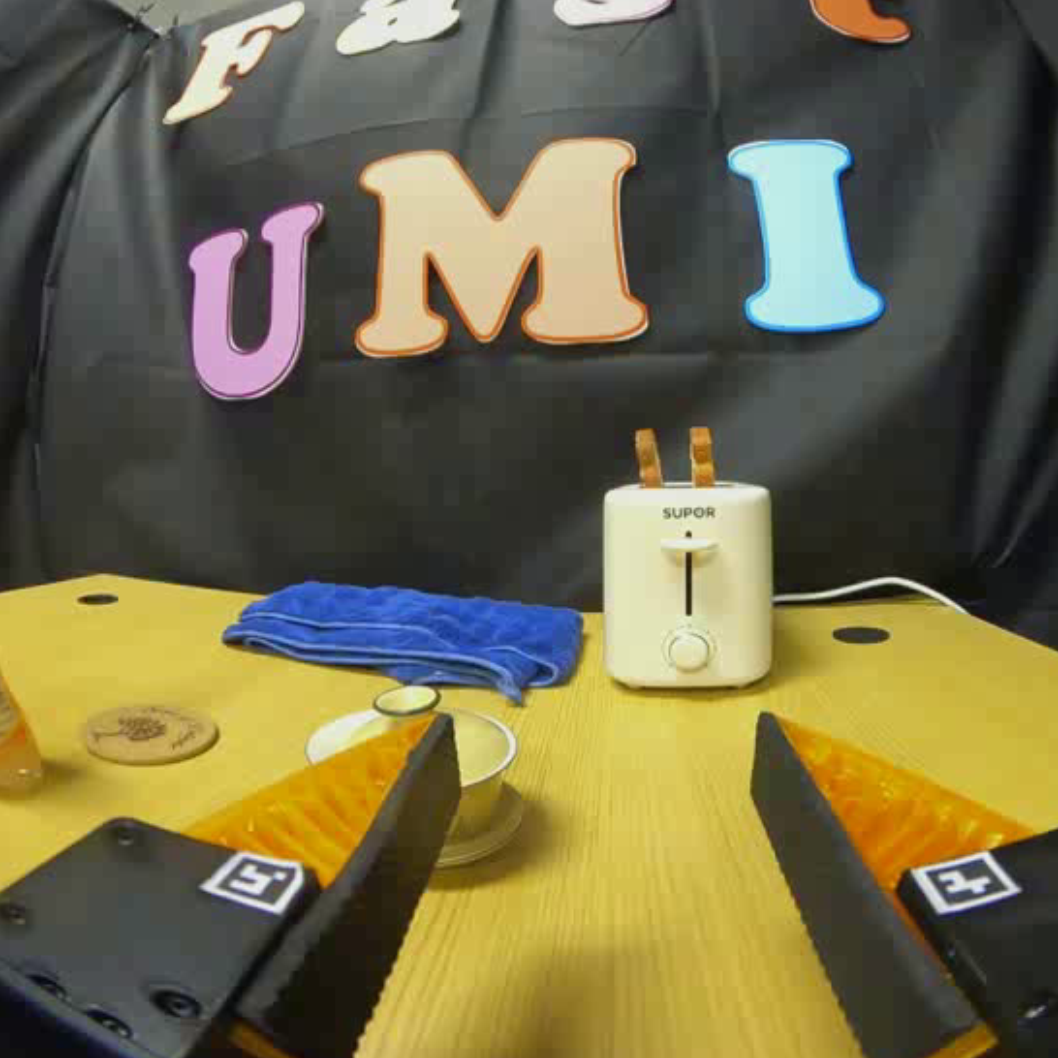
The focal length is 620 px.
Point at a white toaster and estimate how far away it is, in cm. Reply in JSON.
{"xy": [686, 533], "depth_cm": 45.2}
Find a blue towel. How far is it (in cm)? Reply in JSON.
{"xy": [436, 640], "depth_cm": 49.8}
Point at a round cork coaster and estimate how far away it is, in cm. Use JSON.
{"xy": [136, 731], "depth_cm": 27.2}
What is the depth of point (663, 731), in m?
0.38
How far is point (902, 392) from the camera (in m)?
0.73
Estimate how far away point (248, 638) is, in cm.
49.6
